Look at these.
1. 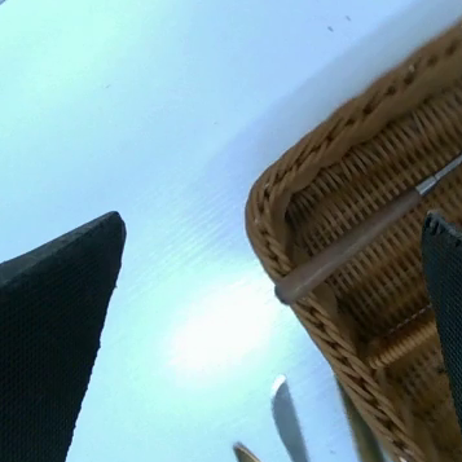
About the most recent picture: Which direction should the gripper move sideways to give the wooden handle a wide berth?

left

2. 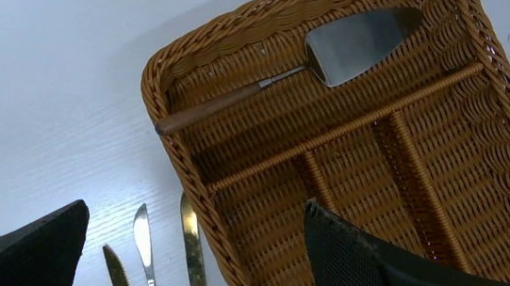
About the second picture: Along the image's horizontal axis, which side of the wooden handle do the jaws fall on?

right

